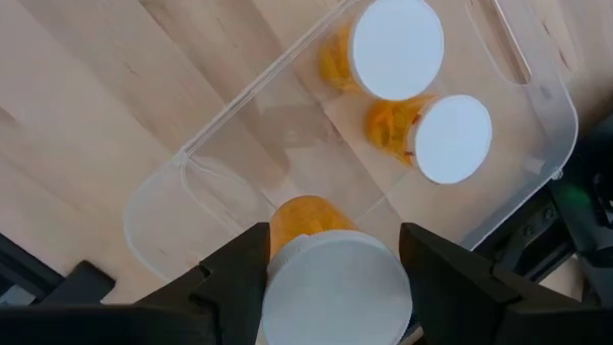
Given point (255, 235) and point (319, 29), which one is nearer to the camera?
point (255, 235)

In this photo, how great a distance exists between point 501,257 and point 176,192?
24.2cm

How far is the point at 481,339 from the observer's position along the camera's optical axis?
0.07 metres

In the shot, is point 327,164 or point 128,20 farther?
point 327,164

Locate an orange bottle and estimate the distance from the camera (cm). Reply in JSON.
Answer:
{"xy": [330, 274], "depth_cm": 8.7}

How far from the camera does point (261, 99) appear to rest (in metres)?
0.20

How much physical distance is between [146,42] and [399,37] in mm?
133

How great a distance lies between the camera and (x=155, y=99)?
18.8cm

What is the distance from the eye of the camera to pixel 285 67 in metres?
0.20

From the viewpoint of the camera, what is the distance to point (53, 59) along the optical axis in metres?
0.17

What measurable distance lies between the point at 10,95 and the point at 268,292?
0.18m

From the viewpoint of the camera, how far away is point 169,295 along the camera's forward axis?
0.06 m

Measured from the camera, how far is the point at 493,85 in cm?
23.9

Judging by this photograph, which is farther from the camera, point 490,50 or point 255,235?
point 490,50

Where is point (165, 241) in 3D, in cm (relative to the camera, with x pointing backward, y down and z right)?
(-21.0, 4.4, -9.0)

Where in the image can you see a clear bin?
(239, 146)

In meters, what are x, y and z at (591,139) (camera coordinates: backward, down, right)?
(-0.249, -0.025, 0.216)

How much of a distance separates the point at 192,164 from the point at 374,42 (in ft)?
0.41

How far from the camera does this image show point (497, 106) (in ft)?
0.80
